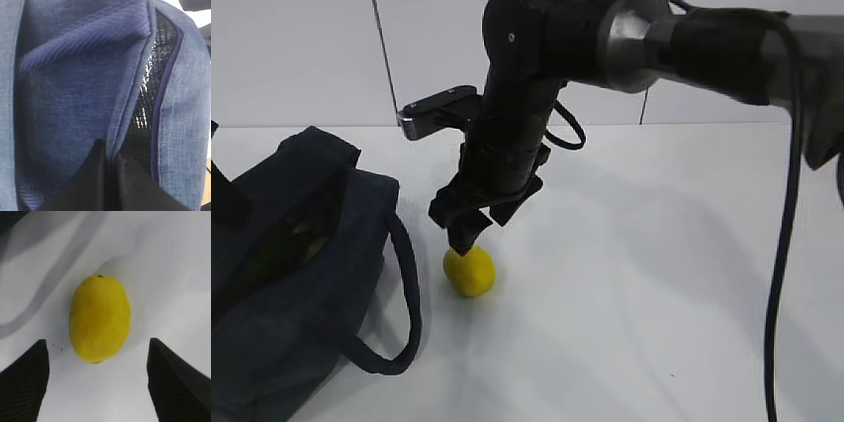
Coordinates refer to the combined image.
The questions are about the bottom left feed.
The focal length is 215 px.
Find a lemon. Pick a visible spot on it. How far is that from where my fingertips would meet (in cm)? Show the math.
Where the fingertips would meet: pixel (96, 353), depth ≈ 12.1 cm
Lemon: pixel (99, 318), depth ≈ 16.2 cm
Forward = object depth - fingertip depth = 16.2 - 12.1 = 4.1 cm
Right of the fingertips ≈ 0.2 cm
Down from the fingertips ≈ -1.8 cm
Distance = sqrt(forward^2 + right^2 + down^2) = sqrt(4.1^2 + 0.2^2 + (-1.8)^2) = 4.5 cm
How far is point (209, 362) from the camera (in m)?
0.213
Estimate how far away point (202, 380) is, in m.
0.079
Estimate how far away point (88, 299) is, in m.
0.166
